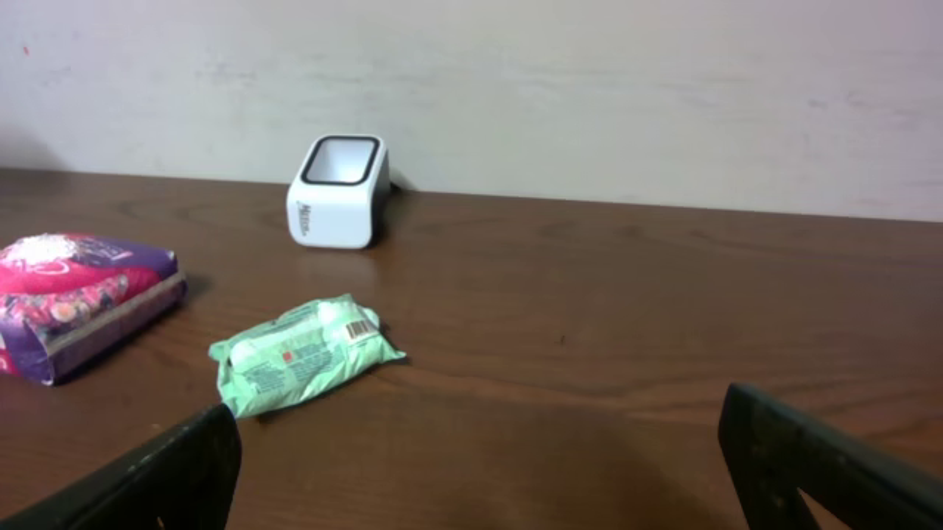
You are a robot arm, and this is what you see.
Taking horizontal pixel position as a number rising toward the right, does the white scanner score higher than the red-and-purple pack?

Yes.

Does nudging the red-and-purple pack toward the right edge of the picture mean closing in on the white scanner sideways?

Yes.

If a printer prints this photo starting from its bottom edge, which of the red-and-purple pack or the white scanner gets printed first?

The red-and-purple pack.

